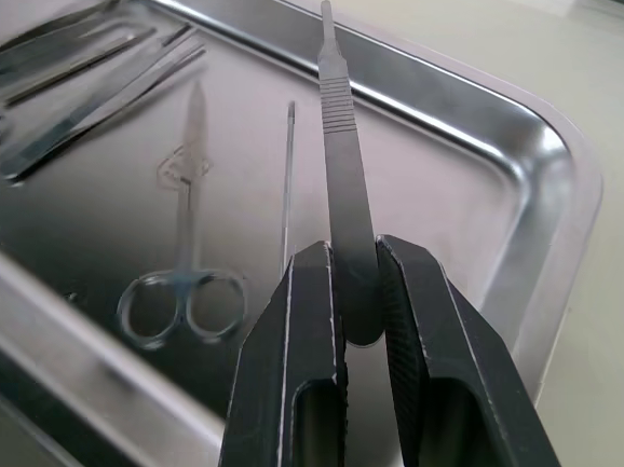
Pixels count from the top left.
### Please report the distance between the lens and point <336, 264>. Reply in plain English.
By my estimate, point <336, 264> is 92 mm from the camera.

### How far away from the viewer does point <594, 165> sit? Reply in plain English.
Along the camera's viewing axis, point <594, 165> is 156 mm out.

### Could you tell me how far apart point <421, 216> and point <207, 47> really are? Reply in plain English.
As the crow flies, point <421, 216> to point <207, 47> is 147 mm.

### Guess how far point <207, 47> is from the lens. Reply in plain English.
The camera sees point <207, 47> at a depth of 224 mm.

